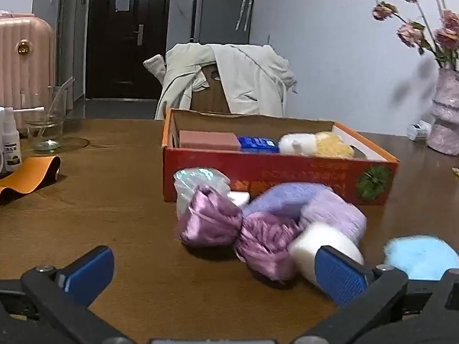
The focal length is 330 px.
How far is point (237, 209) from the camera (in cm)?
31.1
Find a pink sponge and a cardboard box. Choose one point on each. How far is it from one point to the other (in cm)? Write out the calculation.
Pink sponge: pixel (210, 140), depth ≈ 55.3 cm
Cardboard box: pixel (363, 178), depth ≈ 42.1 cm
Difference across the image ≈ 21.8 cm
Depth difference = 55.3 - 42.1 = 13.2 cm
Straight-line distance = √(difference across the image² + depth difference²) = √(21.8² + 13.2²) = 25.5 cm
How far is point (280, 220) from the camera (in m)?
0.300
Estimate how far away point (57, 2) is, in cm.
285.6
